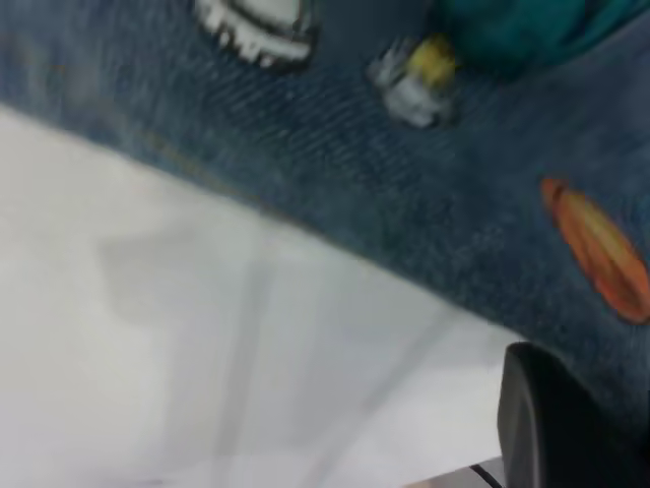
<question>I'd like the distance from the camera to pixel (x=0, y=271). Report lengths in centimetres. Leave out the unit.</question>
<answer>14.5</answer>
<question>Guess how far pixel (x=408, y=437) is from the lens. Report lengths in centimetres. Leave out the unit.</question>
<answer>19.0</answer>
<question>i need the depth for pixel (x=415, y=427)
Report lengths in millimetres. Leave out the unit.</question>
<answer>189</answer>
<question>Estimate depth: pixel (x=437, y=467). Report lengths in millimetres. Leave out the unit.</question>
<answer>198</answer>
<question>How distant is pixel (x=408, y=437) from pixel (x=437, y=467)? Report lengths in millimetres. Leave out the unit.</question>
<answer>17</answer>
